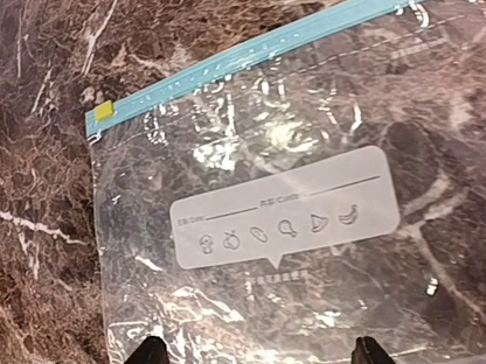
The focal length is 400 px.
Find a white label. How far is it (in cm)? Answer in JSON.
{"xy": [338, 200], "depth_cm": 15.7}
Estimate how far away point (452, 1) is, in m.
0.145
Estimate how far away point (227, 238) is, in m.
0.181
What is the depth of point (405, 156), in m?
0.148
